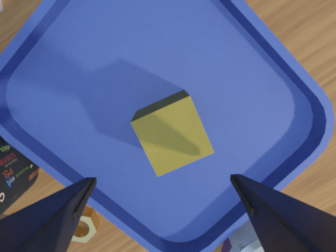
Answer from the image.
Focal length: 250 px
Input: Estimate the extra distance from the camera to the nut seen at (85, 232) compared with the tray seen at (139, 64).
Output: ~0.029 m.
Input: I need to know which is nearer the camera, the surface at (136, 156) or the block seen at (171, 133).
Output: The block seen at (171, 133).
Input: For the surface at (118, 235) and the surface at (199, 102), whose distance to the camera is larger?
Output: The surface at (118, 235).
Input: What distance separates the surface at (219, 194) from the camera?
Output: ~0.221 m.
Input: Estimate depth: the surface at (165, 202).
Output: ~0.222 m.
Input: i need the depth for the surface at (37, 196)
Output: ~0.220 m.
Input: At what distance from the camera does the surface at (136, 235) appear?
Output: ~0.209 m.
